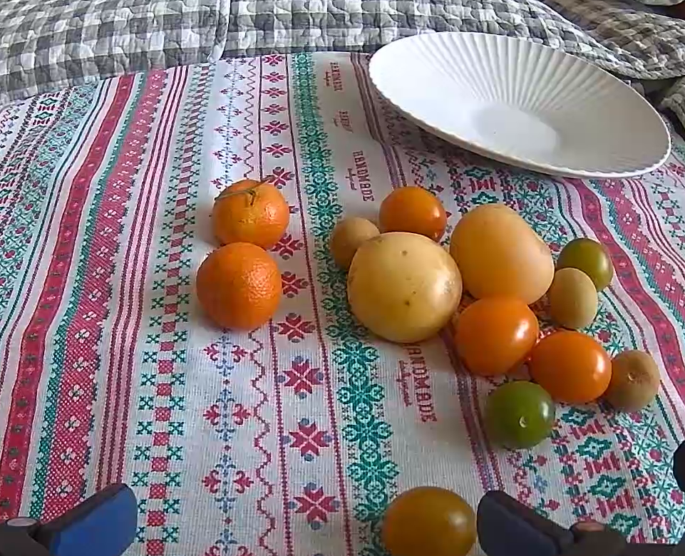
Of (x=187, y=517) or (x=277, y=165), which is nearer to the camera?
(x=187, y=517)

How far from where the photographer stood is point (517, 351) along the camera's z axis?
0.211 metres

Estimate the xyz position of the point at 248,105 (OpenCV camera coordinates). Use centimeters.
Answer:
(-6.7, -13.0, 37.6)

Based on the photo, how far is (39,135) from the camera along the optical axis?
0.361m

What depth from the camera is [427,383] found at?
21.8 cm

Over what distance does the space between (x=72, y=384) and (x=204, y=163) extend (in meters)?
0.162

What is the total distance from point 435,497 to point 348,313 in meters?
0.104

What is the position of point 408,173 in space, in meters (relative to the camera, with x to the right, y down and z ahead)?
(0.039, -0.063, 0.311)

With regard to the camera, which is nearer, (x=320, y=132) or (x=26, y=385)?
(x=26, y=385)

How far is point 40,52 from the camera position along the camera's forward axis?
0.398 meters

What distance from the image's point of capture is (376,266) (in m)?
0.223

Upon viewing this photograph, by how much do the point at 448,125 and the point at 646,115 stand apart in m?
0.154

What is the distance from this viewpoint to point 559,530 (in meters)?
0.097

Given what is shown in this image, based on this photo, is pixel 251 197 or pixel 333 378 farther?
pixel 251 197

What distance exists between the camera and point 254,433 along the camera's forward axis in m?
0.197

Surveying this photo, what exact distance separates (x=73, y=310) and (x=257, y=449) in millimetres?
123

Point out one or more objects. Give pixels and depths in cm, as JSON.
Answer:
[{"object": "white plate", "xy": [519, 103], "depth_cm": 38.6}]

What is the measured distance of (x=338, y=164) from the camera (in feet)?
1.060
